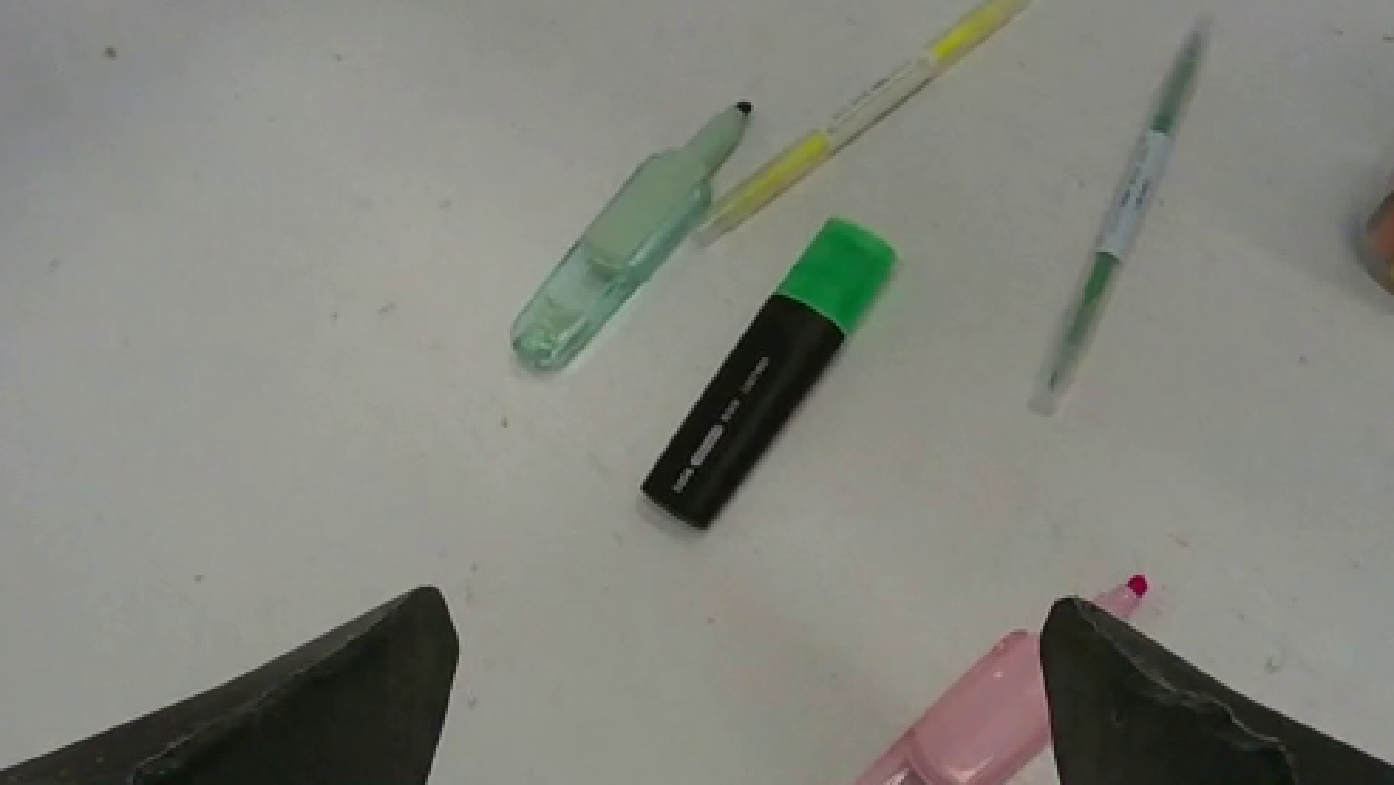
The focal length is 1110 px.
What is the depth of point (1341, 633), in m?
0.288
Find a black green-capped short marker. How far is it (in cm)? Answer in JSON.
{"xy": [825, 298], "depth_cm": 33.4}
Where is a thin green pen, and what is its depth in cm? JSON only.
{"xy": [1151, 151], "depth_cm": 34.9}
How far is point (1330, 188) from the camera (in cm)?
34.1
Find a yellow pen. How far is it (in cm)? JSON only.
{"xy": [893, 89], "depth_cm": 37.5}
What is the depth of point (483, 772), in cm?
30.9
